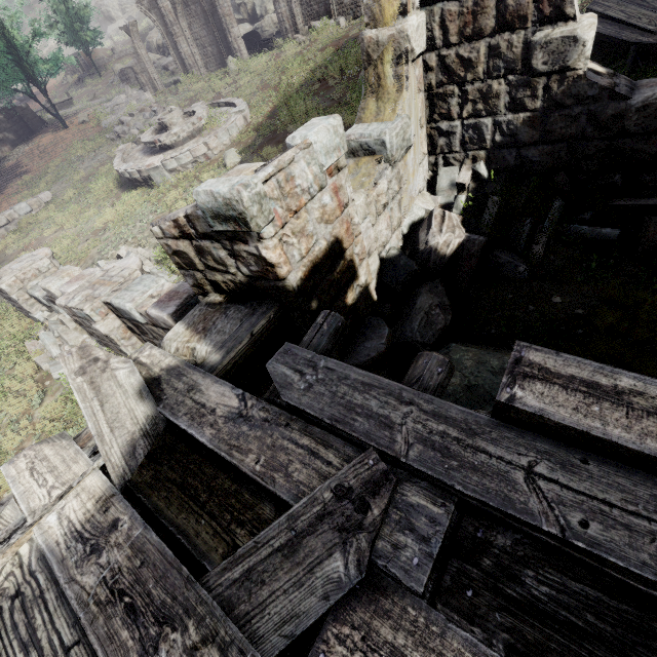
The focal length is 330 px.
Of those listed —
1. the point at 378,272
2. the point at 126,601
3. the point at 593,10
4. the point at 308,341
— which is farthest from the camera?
the point at 593,10

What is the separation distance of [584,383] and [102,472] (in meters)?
2.55

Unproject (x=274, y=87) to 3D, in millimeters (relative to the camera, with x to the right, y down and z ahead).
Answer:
(-2464, -11004, 15016)

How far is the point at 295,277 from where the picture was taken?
2637mm

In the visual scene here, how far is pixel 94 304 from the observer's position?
620cm

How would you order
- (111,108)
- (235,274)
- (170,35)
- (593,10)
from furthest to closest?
(111,108) > (170,35) > (593,10) > (235,274)

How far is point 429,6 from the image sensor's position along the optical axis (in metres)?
4.43

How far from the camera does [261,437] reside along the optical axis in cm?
177

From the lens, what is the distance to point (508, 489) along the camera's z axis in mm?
1299

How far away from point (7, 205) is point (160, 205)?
14641 mm

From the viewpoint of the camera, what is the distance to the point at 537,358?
1550 millimetres

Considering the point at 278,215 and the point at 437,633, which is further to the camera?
the point at 278,215

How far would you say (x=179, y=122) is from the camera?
532 inches

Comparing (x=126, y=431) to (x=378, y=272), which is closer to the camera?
(x=126, y=431)

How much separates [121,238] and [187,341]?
1097 centimetres

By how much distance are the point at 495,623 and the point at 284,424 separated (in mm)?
1156

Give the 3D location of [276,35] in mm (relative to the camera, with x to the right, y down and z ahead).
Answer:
(-4845, -27393, 30703)

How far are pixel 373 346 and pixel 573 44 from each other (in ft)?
14.9

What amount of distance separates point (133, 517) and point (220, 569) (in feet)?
1.91

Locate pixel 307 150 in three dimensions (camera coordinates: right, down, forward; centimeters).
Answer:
(-16, -135, 249)

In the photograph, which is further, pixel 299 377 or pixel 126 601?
pixel 299 377

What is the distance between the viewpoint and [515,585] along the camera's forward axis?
1124mm

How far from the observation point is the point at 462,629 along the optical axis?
1072 millimetres
